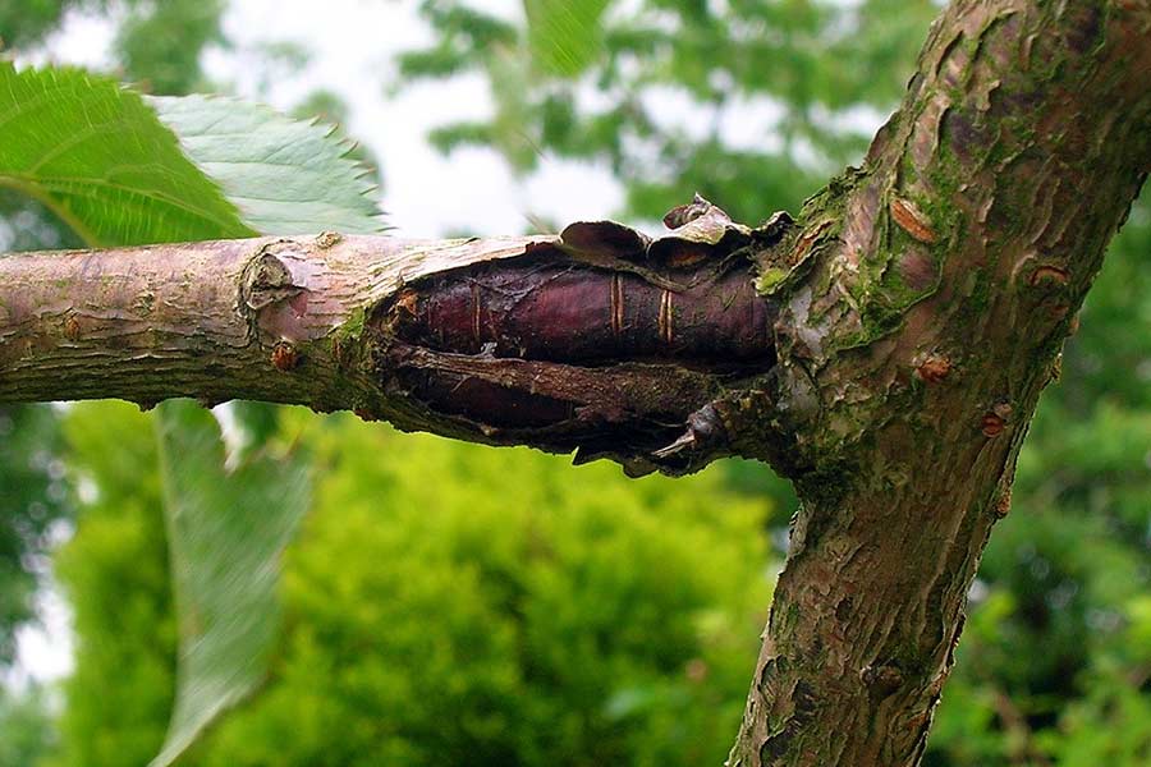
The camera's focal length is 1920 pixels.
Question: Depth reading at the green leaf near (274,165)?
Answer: approximately 15.8 inches

